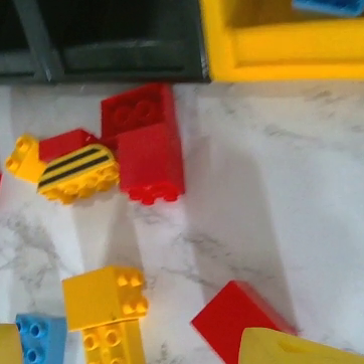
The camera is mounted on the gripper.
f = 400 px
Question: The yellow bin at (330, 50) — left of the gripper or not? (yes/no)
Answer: No.

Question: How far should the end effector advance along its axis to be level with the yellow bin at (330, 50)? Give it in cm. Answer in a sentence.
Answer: Projected onto the approach axis, the distance from the fingertips to the yellow bin at (330, 50) comes to 13.5 cm.

